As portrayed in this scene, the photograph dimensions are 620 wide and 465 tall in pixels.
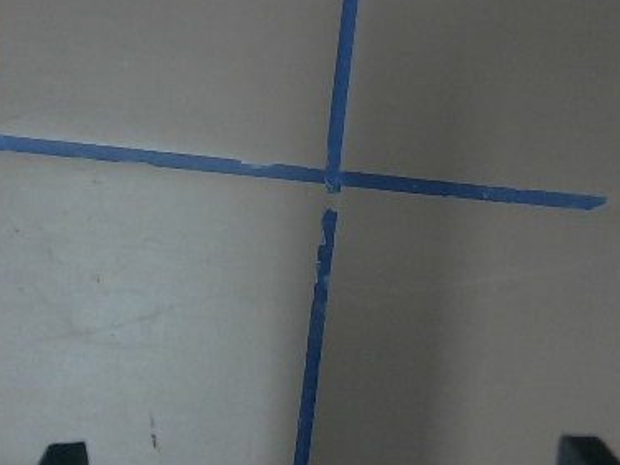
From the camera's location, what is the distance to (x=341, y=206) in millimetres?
520

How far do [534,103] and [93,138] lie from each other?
0.30 m

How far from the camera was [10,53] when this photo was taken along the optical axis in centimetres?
48.9

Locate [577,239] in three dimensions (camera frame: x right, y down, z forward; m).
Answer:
(0.181, 0.004, 0.536)

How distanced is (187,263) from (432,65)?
8.32 inches

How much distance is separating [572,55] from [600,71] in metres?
0.02

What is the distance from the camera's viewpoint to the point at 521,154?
52.4 centimetres

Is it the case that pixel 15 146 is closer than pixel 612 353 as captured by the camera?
Yes

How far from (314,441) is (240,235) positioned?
0.15m

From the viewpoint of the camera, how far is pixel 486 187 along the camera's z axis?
526mm

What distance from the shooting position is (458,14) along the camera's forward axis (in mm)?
507

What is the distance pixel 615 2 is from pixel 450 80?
0.396ft

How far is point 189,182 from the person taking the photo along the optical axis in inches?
20.09

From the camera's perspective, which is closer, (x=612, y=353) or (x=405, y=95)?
(x=405, y=95)

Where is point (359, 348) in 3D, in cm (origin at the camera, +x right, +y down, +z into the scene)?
(3.4, 7.9, 53.5)

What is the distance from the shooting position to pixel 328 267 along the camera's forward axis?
52.6cm

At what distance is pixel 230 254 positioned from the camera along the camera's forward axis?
0.52 metres

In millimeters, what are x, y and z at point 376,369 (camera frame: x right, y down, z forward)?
(45, 94, 539)

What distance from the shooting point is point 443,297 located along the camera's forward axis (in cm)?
53.5

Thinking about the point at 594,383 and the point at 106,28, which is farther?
the point at 594,383

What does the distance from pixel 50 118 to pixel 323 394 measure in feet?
0.86
